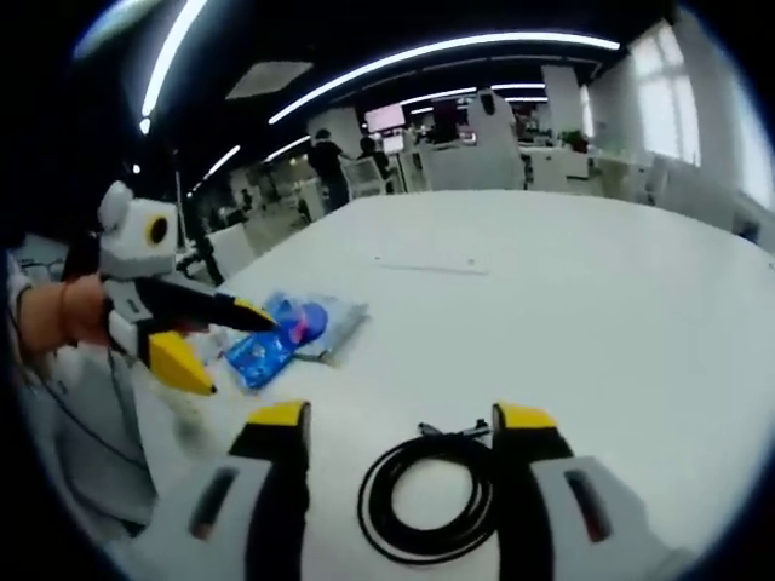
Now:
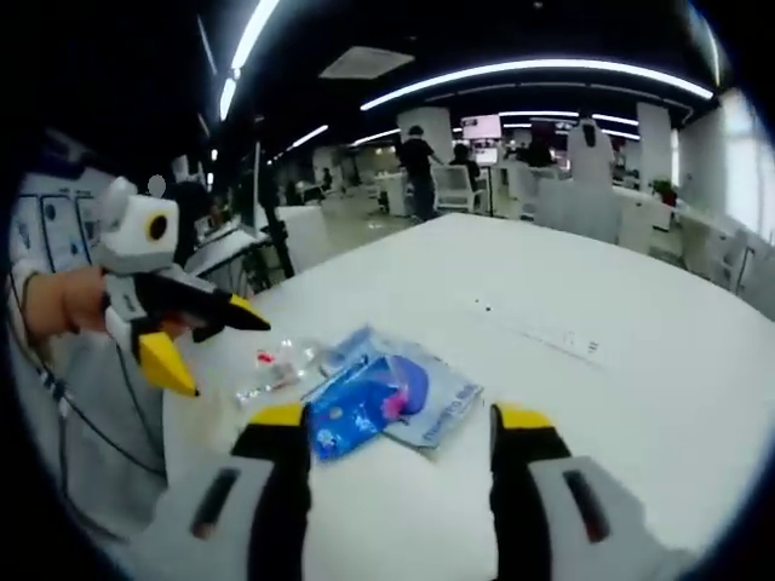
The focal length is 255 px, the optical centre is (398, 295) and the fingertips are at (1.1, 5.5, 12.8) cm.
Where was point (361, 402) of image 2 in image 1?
[276, 339]
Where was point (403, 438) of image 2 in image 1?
[308, 354]
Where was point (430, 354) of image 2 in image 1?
[328, 296]
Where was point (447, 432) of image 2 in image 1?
[341, 343]
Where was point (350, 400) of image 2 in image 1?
[267, 338]
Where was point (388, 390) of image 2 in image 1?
[293, 323]
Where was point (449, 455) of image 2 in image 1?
[347, 360]
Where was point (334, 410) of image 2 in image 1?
[258, 350]
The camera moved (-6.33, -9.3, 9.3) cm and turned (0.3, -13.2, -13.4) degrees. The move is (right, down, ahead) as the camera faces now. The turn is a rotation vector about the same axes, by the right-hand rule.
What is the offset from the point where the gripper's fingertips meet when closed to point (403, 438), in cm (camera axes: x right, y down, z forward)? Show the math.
Match in image 1: (308, 354)
Lens distortion: too large to triangulate
Depth by eye ≈ 24.0 cm
Right of the camera ≈ 0.6 cm
Down from the camera ≈ 15.2 cm
From the fingertips = (right, down, depth) - fingertips = (0.6, 15.2, 24.0) - (1.1, 5.5, 12.8) = (-0.5, 9.7, 11.2) cm
Between the fingers? no
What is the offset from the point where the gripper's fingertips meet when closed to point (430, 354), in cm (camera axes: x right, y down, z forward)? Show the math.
Match in image 1: (328, 296)
Lens distortion: small
With the camera's turn undone = (328, 296) rotated by (-0.3, 13.2, 13.4) degrees = (389, 288)
Shift in y = 288 - 354 = -66 px
Pixels from centre = 288 - 295 = -7 px
Depth = (focal length × move down - pixels from centre × move ahead) / shift = (255 × (-9.3) - (-7) × 9.3) / (-66) = (-2371.5 - (-65.1)) / (-66) = -2306.4 / (-66) = 34.9 cm
Right of the camera ≈ 4.5 cm
Down from the camera ≈ 8.2 cm
From the fingertips = (right, down, depth) - fingertips = (4.5, 8.2, 34.9) - (1.1, 5.5, 12.8) = (3.4, 2.7, 22.1) cm
Between the fingers? no
